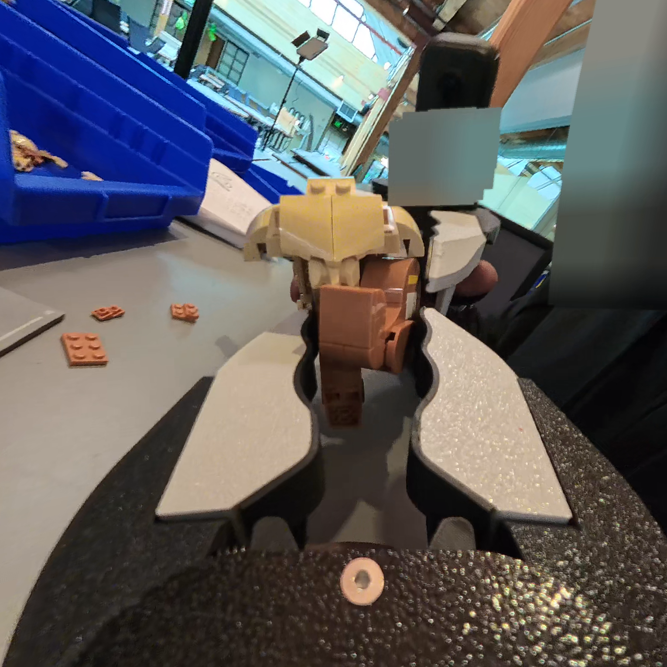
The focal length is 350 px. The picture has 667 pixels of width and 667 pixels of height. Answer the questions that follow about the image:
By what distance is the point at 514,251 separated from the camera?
83.5 centimetres

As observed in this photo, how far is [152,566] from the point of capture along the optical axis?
5.6 centimetres

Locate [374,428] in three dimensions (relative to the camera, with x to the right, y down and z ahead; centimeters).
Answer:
(3.7, 8.0, 29.0)

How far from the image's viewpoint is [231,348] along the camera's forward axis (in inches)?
11.11

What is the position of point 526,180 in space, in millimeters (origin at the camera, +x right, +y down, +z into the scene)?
(2678, -2092, 4640)

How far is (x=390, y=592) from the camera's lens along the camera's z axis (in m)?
0.046

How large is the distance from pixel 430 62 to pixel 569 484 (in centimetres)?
23.8

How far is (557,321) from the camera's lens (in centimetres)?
29.8

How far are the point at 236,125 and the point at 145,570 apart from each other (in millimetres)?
817

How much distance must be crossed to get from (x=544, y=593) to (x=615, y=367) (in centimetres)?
25.5

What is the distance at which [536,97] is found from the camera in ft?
11.478

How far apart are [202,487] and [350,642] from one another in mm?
37

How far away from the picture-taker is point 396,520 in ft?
0.711

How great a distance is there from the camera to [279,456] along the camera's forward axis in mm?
72

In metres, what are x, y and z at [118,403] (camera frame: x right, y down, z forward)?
(-0.109, 0.037, 0.193)

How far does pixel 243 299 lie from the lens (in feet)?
1.185
